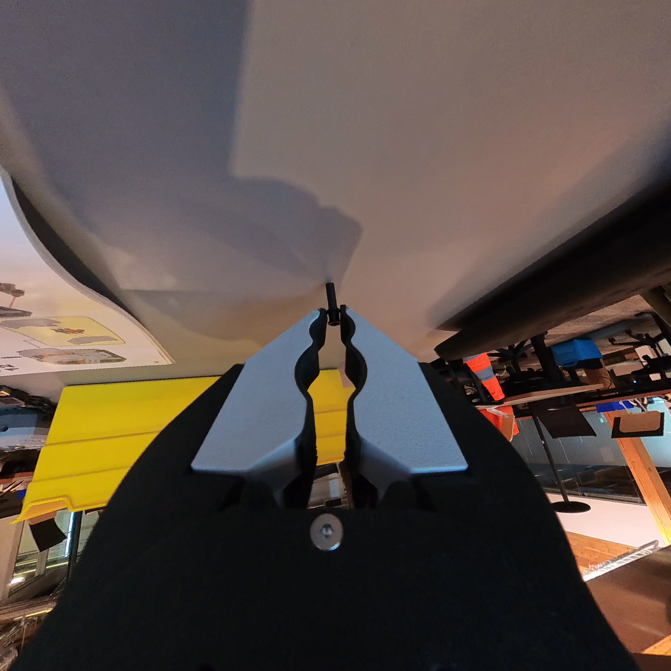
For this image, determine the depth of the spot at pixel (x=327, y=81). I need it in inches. 2.8 inches
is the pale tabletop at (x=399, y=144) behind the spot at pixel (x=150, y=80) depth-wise Yep
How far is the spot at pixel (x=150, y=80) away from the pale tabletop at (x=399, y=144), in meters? 0.067 meters
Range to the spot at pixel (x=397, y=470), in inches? 2.5 inches
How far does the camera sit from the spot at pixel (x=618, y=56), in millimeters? 74 millimeters
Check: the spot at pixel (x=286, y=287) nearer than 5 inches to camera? Nope
